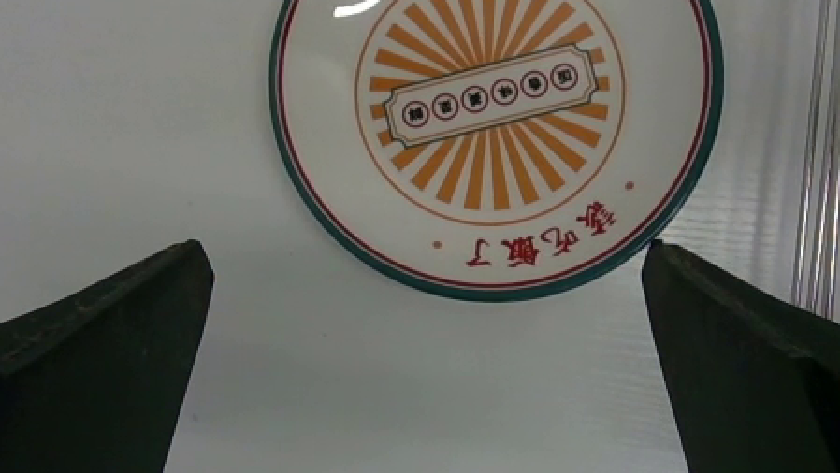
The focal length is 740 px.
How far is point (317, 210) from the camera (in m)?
0.33
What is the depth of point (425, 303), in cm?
33.5
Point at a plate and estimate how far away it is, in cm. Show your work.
Position in the image: (496, 62)
Edge pixels: (270, 79), (721, 79)
Size in pixels = 721 - 270 = 451 px
Real size ~ 20.3 cm
Distance = focal length * real size / size in pixels = 740 * 20.3 / 451 = 33.3 cm
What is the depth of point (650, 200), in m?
0.32
